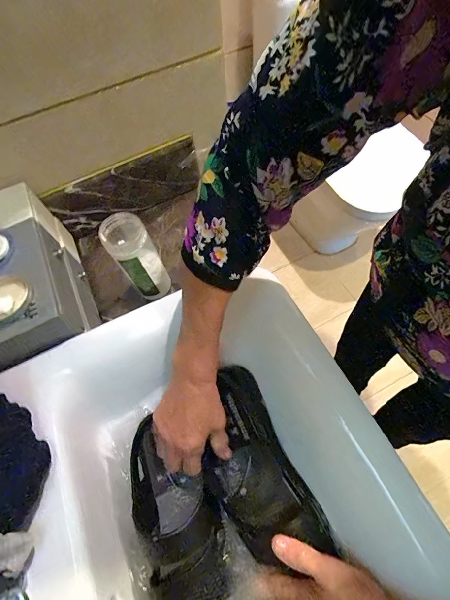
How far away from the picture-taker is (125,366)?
38.6 cm

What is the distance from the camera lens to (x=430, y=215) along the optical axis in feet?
0.721

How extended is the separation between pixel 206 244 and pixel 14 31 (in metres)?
0.221

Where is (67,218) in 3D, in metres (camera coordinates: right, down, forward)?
(-0.280, -0.145, 0.543)

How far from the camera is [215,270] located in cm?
27.7

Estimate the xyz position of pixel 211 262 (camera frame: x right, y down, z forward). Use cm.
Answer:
(-1.2, -3.3, 27.4)

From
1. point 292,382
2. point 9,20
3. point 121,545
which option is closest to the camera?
point 9,20

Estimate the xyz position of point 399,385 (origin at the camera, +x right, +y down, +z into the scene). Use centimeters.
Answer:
(60.1, 29.5, 105.4)

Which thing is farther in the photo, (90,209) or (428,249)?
(90,209)

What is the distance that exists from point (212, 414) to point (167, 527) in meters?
0.145

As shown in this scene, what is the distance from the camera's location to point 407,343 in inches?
15.33

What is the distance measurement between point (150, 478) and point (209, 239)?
0.966 feet

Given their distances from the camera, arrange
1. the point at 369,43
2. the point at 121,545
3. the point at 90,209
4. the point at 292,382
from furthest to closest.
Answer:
1. the point at 90,209
2. the point at 292,382
3. the point at 121,545
4. the point at 369,43

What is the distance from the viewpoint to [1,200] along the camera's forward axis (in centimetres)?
44.8

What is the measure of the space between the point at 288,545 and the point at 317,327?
0.962 meters

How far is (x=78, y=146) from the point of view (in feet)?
1.614

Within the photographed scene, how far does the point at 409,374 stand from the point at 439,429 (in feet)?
1.693

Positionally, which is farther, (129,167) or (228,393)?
(129,167)

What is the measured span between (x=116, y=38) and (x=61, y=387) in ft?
1.449

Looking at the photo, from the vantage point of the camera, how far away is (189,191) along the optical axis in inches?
23.27

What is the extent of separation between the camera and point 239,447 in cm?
35.9

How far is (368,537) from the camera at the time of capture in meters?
0.363
